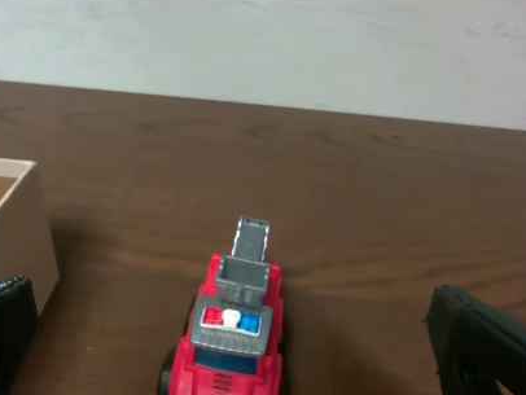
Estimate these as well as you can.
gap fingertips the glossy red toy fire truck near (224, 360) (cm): 13.3
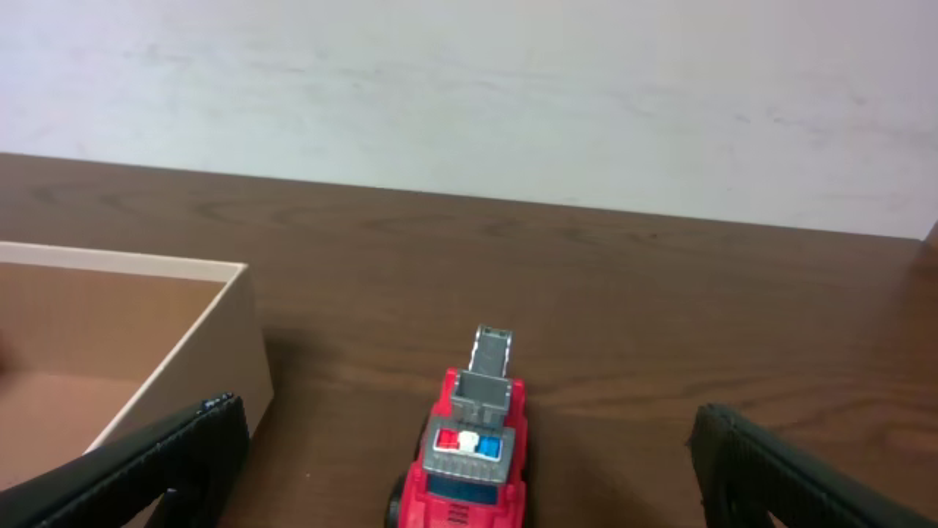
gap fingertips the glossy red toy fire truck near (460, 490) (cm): 13.4
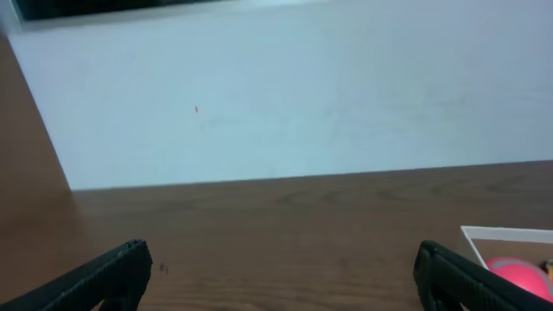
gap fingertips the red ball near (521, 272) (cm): 24.1
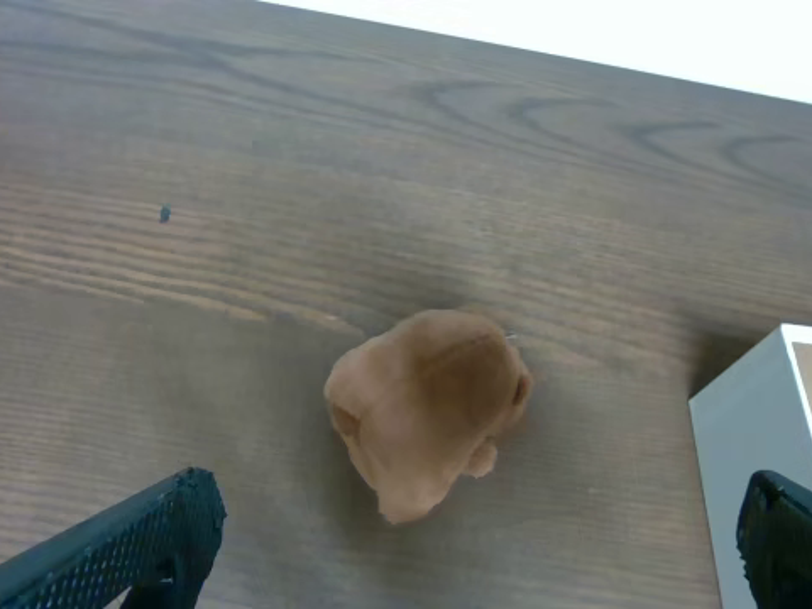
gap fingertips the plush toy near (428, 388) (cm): 16.3
